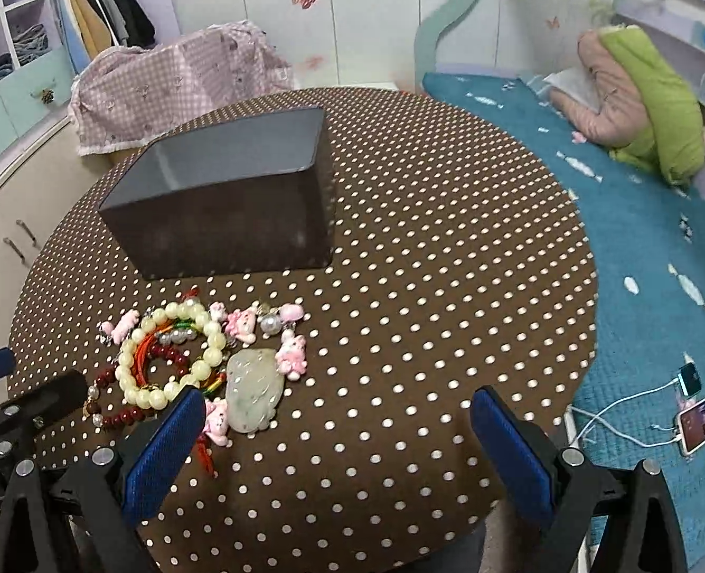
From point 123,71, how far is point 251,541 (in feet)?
3.811

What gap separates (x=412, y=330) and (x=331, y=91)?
407 millimetres

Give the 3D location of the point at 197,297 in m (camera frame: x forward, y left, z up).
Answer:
(0.189, 0.098, -0.006)

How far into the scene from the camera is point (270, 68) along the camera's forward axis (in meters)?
1.096

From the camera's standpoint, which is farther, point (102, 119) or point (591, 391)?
point (102, 119)

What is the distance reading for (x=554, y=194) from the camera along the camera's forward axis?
0.231 m

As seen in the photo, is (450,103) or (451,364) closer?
(451,364)

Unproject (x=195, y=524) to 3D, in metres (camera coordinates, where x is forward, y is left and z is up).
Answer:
(0.105, 0.070, -0.107)

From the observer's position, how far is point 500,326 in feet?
0.529

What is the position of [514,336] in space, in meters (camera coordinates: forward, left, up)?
(0.157, -0.086, -0.026)

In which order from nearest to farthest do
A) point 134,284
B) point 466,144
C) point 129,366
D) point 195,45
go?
point 129,366, point 134,284, point 466,144, point 195,45

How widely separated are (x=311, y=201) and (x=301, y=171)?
0.019 meters

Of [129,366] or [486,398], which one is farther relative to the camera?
[129,366]

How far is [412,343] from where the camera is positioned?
16.0cm

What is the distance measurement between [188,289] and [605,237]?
2.668 ft

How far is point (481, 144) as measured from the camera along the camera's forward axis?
289 millimetres

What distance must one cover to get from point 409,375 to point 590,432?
41.0 centimetres

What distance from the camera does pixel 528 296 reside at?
0.171 meters

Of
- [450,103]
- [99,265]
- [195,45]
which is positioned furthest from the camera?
[450,103]

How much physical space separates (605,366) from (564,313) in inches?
15.37

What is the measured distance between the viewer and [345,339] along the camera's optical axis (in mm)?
166

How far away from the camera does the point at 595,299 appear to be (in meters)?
0.164

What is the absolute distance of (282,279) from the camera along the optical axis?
194 mm
